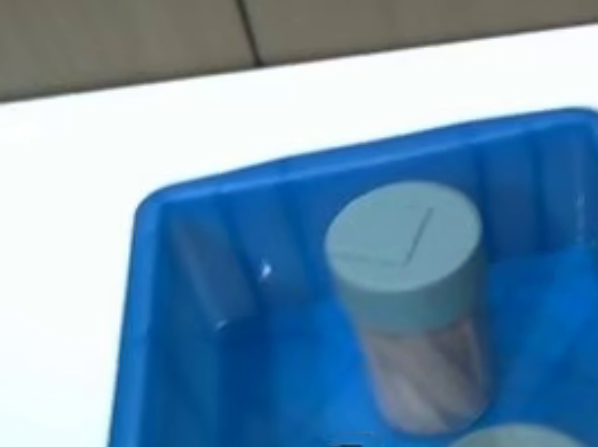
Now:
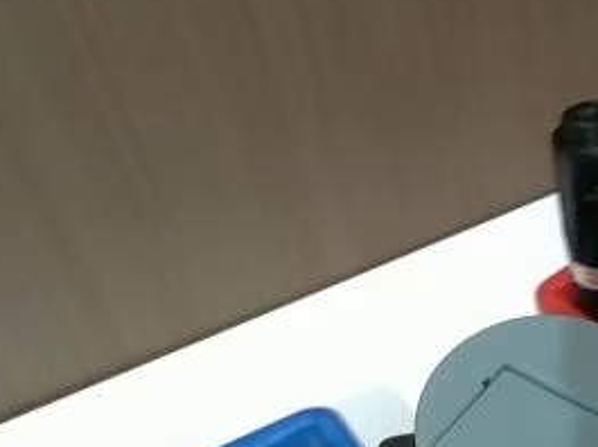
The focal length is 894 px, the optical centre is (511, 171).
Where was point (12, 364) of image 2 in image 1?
[299, 12]
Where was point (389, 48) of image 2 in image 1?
out of view
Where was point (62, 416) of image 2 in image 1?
[332, 73]
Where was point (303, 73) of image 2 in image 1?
out of view
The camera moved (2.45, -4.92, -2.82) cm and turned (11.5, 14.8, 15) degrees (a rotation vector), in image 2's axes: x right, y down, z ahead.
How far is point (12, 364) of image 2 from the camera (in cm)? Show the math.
Same point in image 1: (299, 12)
Lens distortion: too large to triangulate
Estimated depth: about 48.9 cm
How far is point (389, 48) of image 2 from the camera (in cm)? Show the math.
Same point in image 1: out of view, so can't triangulate
Estimated depth: about 53.0 cm
